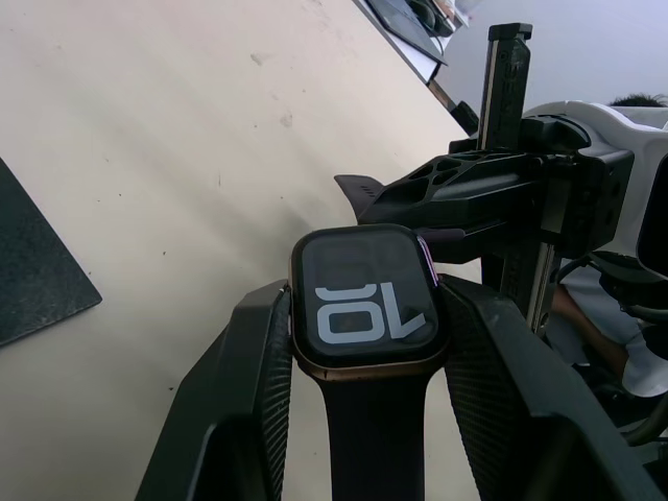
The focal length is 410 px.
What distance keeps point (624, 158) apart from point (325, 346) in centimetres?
11.6

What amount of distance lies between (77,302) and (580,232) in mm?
160

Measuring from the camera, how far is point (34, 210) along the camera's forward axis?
132 mm

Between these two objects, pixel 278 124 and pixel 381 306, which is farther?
pixel 278 124

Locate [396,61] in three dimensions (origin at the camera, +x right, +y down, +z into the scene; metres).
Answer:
(0.100, -0.275, 0.588)

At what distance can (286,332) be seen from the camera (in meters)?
0.093

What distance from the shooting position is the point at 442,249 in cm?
12.6

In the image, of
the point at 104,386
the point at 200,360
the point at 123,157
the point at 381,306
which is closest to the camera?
the point at 200,360

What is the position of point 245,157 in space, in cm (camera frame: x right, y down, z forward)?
(-4.4, -5.2, 22.7)

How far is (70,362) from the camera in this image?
12.0cm

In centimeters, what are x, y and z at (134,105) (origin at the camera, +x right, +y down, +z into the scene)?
(-8.8, -6.8, 19.0)

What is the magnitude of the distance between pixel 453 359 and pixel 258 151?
0.183 m

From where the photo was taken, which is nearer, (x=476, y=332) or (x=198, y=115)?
(x=476, y=332)

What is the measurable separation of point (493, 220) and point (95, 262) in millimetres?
132

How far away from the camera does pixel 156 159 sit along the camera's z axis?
0.182m

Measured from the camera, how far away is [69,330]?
12.4cm

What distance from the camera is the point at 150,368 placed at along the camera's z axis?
5.26 inches

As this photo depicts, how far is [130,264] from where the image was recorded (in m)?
0.148

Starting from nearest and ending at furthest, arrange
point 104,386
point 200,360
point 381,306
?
point 200,360
point 381,306
point 104,386

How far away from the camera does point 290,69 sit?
12.88 inches

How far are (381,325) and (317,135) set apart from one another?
233 millimetres

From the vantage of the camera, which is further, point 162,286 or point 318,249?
point 162,286

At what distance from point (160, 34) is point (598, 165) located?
230 millimetres
